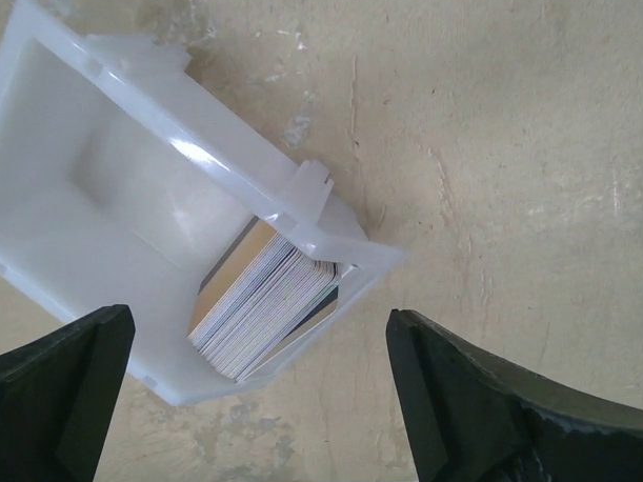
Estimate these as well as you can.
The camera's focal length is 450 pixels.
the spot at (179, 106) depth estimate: 173 millimeters
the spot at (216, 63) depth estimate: 225 millimeters
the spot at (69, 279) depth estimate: 216 millimeters
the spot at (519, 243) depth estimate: 237 millimeters
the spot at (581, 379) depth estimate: 262 millimeters
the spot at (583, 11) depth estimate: 195 millimeters
